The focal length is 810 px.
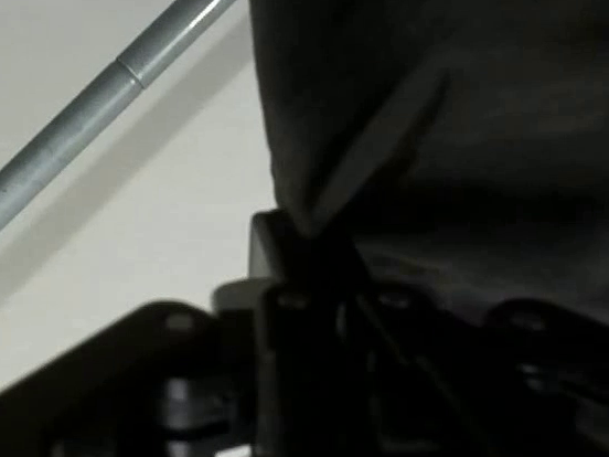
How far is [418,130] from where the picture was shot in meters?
0.17

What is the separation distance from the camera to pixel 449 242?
0.17 metres

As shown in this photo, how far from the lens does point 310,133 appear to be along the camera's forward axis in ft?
0.53

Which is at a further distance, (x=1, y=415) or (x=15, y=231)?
(x=15, y=231)

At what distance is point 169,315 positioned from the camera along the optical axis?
4.65 inches

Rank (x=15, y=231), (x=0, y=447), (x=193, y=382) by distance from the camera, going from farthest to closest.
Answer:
(x=15, y=231), (x=193, y=382), (x=0, y=447)

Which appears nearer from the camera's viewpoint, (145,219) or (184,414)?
(184,414)

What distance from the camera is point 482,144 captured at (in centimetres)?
17.4

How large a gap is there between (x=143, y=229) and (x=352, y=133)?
20.04 inches

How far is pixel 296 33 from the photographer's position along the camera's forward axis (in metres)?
0.16

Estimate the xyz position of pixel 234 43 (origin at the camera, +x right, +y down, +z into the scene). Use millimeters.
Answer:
(-58, -153, 664)

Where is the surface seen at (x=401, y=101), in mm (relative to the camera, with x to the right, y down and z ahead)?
(19, -26, 168)

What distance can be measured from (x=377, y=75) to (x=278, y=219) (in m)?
0.04

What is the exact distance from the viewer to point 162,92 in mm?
655

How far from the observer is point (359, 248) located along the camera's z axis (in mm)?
165

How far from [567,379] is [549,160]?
0.222 feet

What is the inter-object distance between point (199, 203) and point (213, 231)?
0.03m
